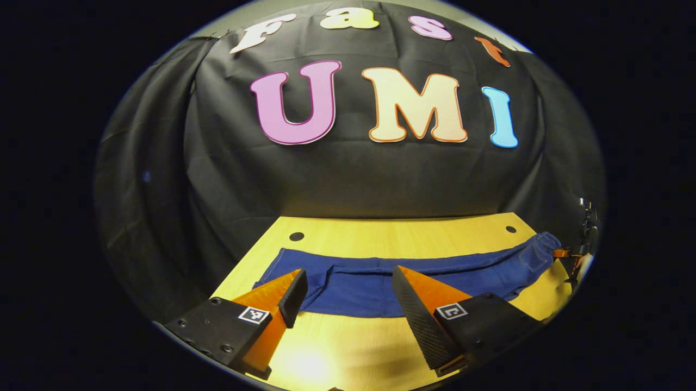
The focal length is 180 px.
For the jeans at (380,279) versus the spot at (284,181), the deeper object is the spot at (284,181).
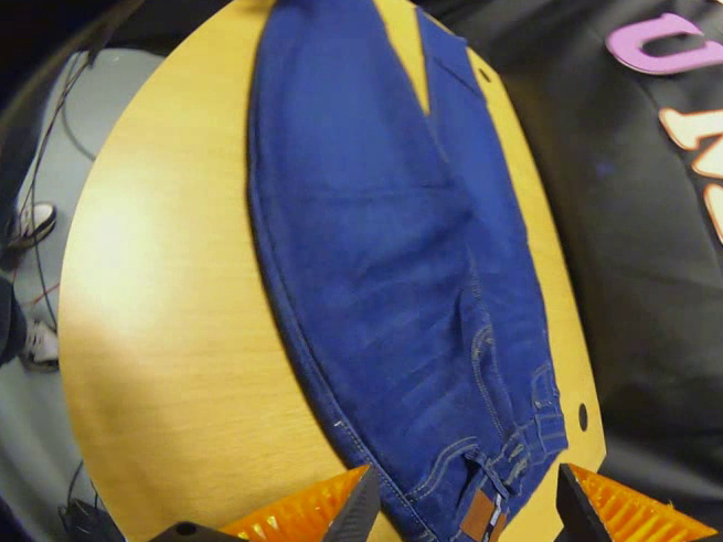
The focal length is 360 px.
For the wooden table at (174,358) versus the black cloth wall at (705,413), the deeper object is the black cloth wall.
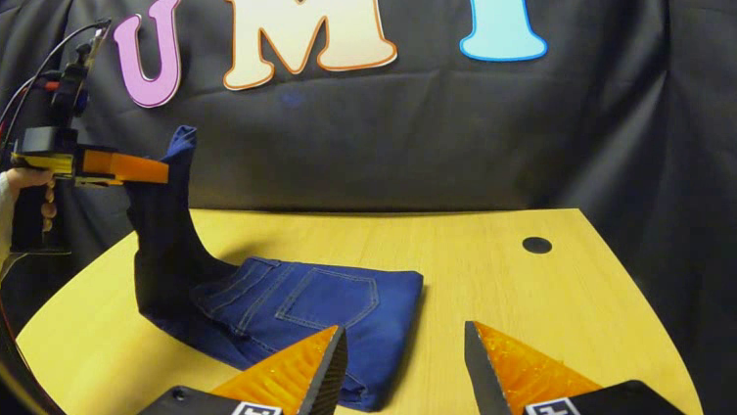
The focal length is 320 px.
For the spot at (426,71) versus the jeans at (310,305), the deeper object is the spot at (426,71).
